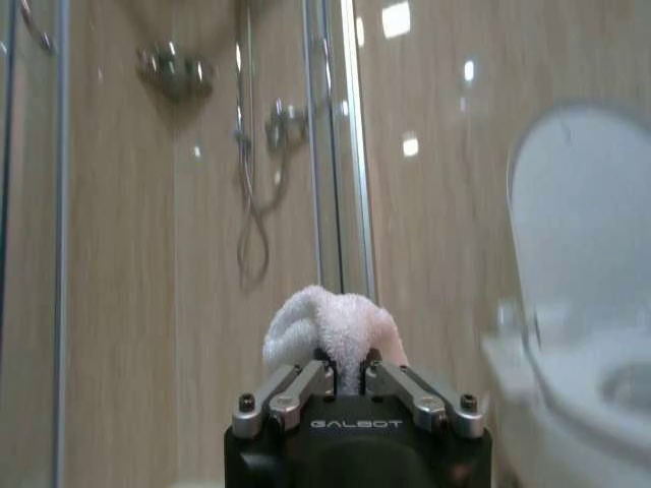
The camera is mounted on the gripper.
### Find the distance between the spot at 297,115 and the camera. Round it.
139 centimetres

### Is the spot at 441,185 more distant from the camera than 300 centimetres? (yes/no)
no

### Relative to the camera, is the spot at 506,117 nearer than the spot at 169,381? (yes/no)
yes

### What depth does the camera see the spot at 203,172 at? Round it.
149 centimetres

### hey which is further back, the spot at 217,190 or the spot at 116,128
the spot at 217,190

